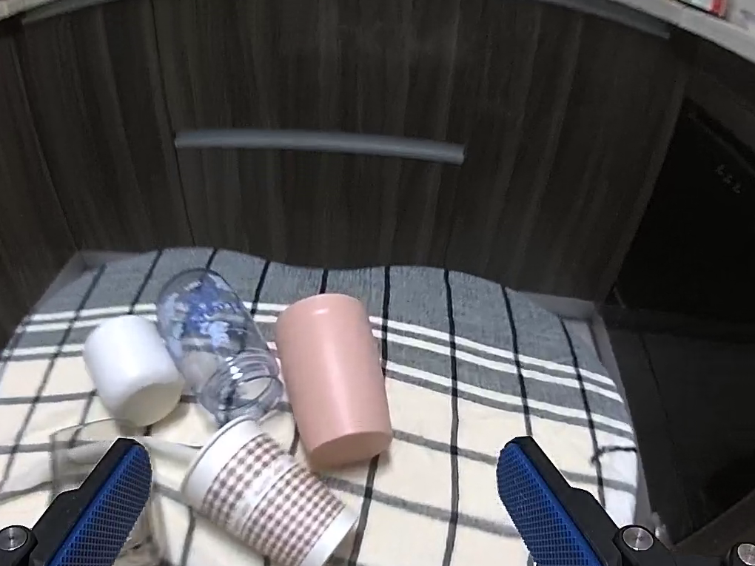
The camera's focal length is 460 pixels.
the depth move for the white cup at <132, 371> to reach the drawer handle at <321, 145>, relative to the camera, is farther
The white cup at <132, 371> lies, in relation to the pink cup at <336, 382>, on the left side of it in the image.
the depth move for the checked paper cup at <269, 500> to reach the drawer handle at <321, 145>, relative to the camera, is farther
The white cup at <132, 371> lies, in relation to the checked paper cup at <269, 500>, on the left side of it in the image.
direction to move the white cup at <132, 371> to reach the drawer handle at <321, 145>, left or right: right
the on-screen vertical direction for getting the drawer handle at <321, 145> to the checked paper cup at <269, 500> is down
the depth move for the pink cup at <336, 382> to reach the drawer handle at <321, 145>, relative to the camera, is farther
